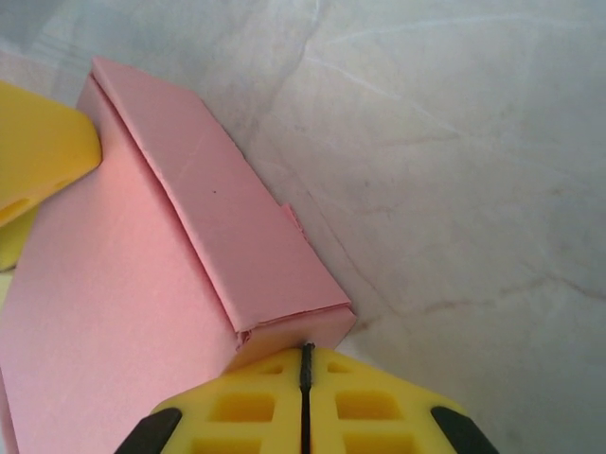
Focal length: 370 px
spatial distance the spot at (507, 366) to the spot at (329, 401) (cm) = 4.2
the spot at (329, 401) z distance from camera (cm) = 6.4
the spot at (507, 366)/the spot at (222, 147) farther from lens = spot at (222, 147)
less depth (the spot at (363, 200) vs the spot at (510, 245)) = spot at (510, 245)
